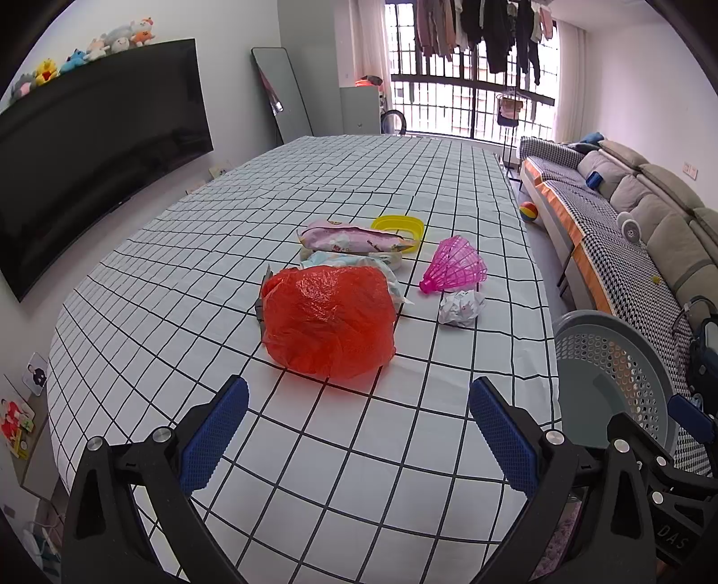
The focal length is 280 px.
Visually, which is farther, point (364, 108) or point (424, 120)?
point (424, 120)

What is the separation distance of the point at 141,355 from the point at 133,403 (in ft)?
0.214

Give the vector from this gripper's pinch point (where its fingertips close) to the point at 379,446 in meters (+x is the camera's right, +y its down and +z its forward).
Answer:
(0.015, 0.071, 0.047)

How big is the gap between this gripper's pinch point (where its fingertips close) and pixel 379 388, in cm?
9.1

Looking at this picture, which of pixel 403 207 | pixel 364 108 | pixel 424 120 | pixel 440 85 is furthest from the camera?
pixel 424 120

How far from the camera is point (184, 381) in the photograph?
220 mm

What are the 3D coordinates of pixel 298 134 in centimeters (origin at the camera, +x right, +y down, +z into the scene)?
(-51.9, -140.8, 201.1)

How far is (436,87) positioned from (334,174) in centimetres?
365.8

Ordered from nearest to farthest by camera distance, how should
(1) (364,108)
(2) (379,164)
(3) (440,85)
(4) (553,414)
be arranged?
1. (4) (553,414)
2. (2) (379,164)
3. (1) (364,108)
4. (3) (440,85)

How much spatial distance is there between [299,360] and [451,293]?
0.587 ft

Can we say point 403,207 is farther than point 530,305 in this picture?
Yes

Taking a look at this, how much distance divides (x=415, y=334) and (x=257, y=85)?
2326mm

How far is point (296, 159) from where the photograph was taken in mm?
750

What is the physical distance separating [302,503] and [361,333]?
128 millimetres

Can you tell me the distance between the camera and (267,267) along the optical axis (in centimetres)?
32.6

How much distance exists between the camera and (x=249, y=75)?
1.445 m

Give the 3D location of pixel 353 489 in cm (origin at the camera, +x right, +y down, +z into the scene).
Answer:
(-0.4, 12.9, 15.4)

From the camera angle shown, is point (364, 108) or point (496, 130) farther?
point (496, 130)

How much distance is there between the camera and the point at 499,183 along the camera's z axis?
53.9cm

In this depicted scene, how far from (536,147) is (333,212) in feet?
8.644

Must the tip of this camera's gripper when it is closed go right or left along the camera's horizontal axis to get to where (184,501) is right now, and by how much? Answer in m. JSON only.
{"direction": "left", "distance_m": 0.040}

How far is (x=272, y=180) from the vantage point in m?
0.612

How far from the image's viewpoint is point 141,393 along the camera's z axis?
206mm

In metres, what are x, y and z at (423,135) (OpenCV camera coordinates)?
(0.886, -2.262, 3.234)

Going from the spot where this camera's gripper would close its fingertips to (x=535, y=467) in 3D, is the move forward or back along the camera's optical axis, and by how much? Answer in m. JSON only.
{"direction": "back", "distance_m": 0.076}

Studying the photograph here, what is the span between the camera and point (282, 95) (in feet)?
5.693

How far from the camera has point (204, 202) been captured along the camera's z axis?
569mm
